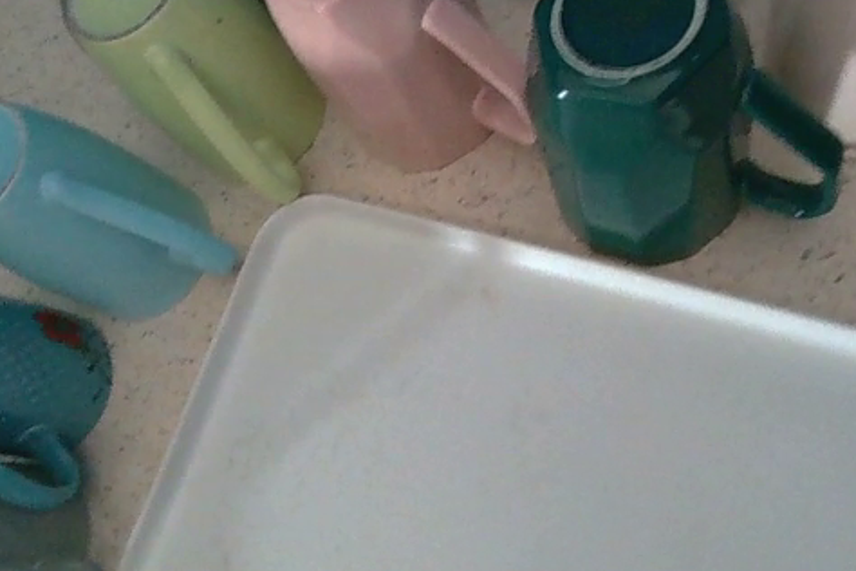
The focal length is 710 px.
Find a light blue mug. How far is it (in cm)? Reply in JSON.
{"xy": [40, 194], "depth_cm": 29.3}
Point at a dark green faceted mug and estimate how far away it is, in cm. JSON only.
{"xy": [647, 89], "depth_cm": 21.0}
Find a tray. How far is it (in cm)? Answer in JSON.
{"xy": [506, 514], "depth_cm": 30.0}
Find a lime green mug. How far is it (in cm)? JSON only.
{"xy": [154, 9], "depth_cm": 28.5}
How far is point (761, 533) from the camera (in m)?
0.271
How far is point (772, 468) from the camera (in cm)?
27.5
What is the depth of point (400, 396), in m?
0.326
